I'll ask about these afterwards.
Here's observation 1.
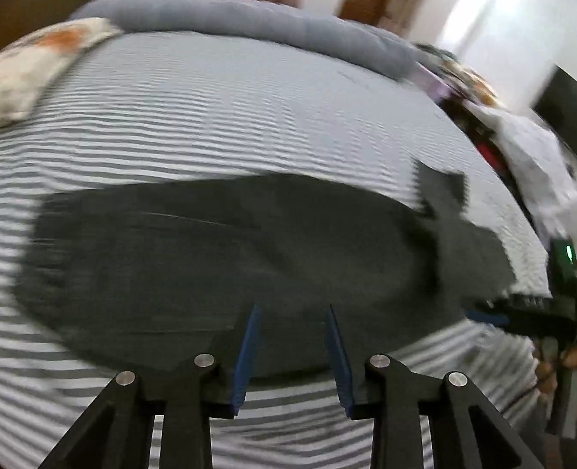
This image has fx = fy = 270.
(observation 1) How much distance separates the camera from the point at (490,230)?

about 0.521 metres

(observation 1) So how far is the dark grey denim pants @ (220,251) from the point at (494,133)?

about 2.138 metres

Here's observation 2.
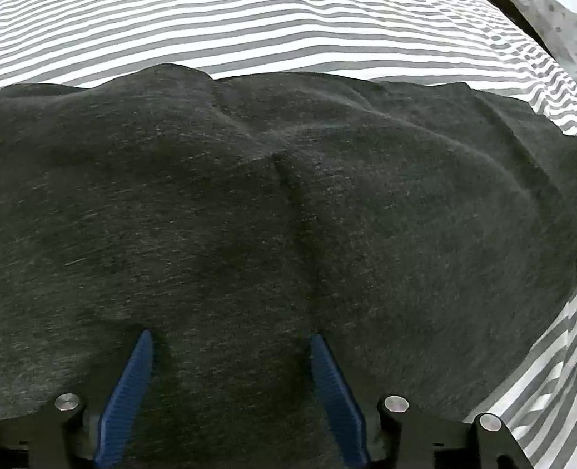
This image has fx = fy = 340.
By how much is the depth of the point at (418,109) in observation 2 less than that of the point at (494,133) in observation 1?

1.231 metres

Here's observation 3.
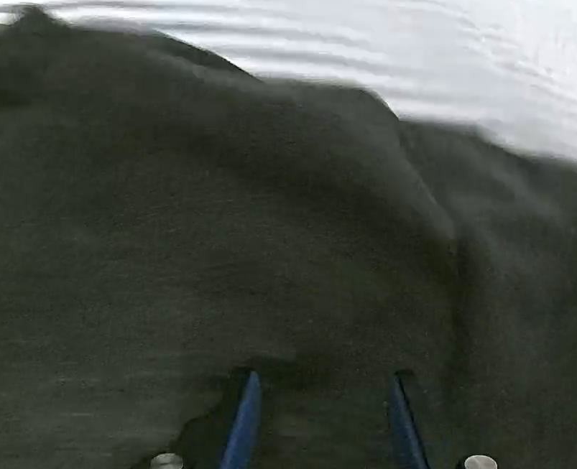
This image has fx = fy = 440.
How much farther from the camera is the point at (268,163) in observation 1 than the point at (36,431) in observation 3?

0.275 metres

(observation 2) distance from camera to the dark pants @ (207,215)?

about 0.122 metres

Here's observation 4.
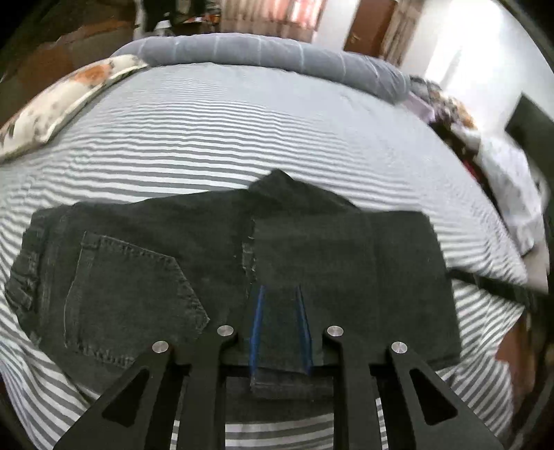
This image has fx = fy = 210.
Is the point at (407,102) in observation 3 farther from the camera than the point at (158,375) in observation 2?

yes

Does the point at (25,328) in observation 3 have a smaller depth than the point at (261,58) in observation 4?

yes

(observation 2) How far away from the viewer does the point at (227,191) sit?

about 0.126 metres

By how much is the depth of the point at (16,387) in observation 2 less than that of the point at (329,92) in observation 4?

0.532 metres

